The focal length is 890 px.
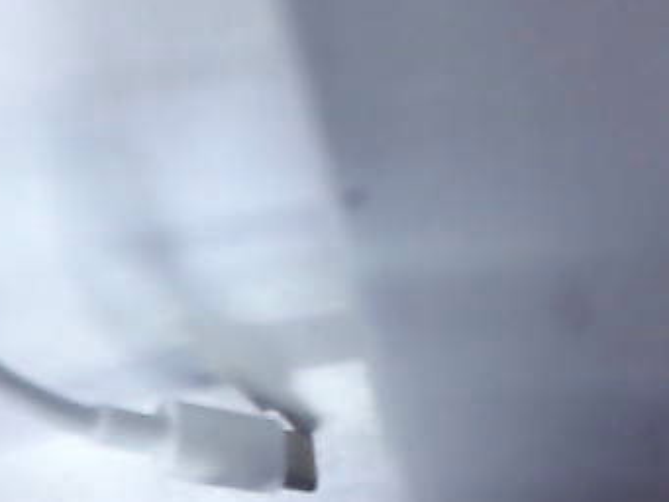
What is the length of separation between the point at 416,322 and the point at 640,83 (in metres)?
0.04

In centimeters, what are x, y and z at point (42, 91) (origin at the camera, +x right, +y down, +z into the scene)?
(-3.4, -1.9, 10.1)

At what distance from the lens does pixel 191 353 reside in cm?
11.8

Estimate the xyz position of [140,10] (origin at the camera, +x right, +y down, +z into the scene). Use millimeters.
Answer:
(-21, -26, 96)

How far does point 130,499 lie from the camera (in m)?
0.13

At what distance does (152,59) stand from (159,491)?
0.07m

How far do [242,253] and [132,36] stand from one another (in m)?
0.03

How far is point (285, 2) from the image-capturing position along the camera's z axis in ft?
0.31

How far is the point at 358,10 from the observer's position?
3.69 inches

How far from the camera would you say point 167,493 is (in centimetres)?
13.1

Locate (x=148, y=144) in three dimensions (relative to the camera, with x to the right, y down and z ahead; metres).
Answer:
(-0.022, -0.013, 0.104)

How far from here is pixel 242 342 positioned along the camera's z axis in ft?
0.38

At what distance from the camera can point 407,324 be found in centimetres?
11.2

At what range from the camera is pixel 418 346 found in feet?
0.37

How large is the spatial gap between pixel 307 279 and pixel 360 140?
0.02 meters

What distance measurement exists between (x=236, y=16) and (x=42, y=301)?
0.153ft

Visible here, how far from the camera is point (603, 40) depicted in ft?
0.30
